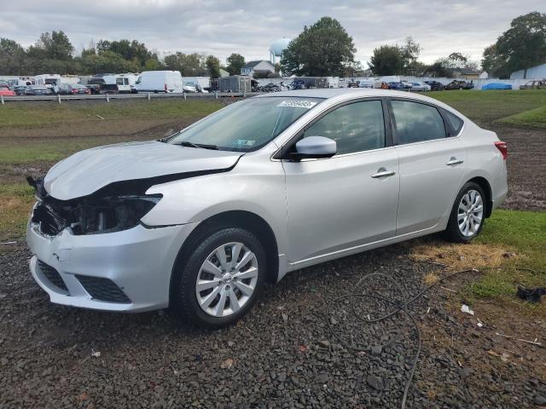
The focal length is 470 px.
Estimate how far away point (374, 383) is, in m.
2.934
